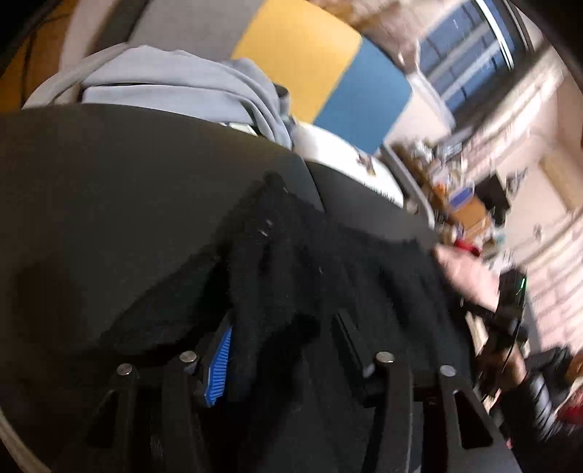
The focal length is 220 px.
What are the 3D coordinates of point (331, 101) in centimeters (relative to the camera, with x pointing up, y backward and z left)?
(59.7, -72.7, -17.6)

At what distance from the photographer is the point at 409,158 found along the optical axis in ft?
3.898

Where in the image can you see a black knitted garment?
(292, 262)

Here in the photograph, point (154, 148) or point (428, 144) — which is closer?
point (154, 148)

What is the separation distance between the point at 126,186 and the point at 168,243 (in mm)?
67

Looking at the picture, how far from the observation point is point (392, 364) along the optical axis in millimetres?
69

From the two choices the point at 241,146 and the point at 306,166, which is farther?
the point at 306,166

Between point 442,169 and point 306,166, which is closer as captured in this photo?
point 306,166

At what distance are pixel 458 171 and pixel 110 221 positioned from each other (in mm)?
1832

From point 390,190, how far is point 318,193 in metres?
0.622

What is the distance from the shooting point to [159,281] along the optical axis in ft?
0.408

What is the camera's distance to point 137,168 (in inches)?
6.09

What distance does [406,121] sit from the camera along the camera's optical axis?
3.579 feet

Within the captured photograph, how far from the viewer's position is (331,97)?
0.714 meters

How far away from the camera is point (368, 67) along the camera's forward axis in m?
0.631

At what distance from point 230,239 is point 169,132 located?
6.07 inches

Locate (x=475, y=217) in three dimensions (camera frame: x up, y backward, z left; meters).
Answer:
(0.351, -1.621, -1.872)

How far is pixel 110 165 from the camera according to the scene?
0.140m
